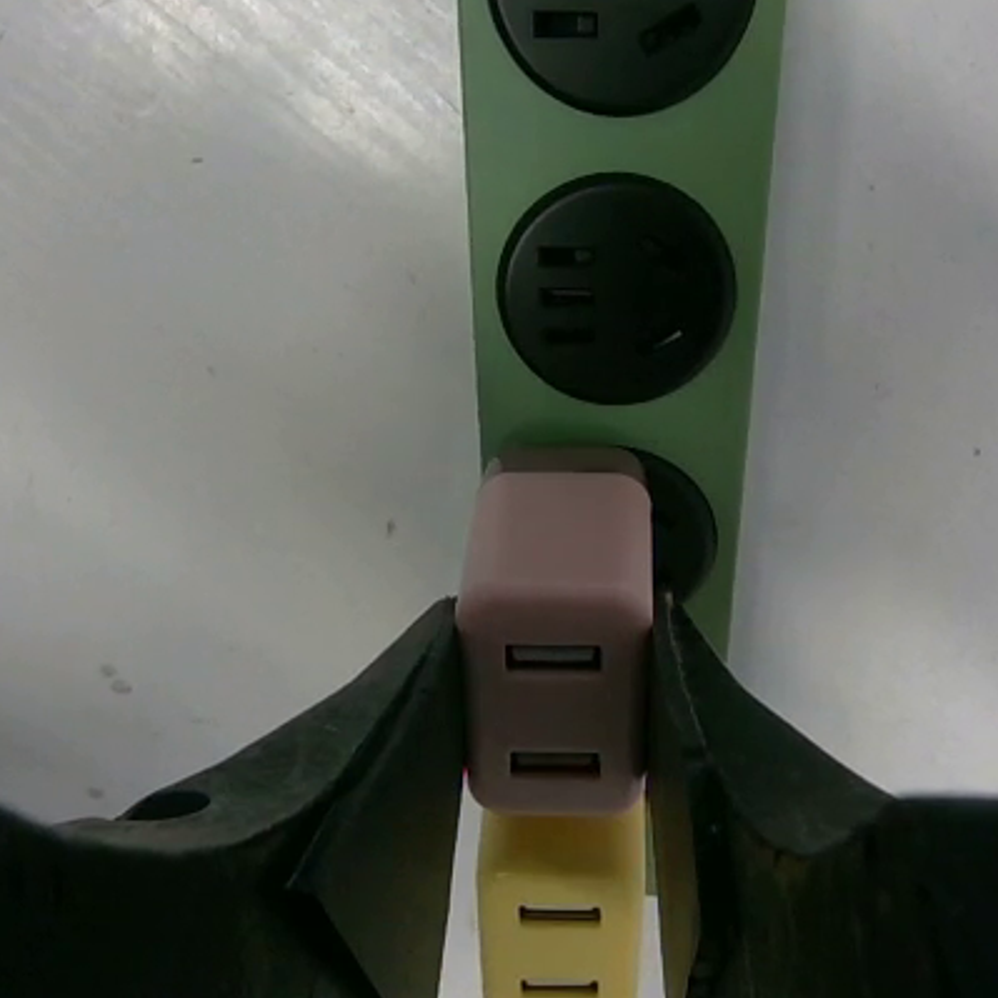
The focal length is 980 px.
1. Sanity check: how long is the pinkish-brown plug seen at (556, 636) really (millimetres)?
56
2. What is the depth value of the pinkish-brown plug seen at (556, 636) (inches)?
5.0
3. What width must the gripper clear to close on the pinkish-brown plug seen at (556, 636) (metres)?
0.025
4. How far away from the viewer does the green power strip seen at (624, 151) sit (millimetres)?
140
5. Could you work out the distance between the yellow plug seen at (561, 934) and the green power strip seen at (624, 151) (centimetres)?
11.7
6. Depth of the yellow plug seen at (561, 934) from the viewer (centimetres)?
14.9
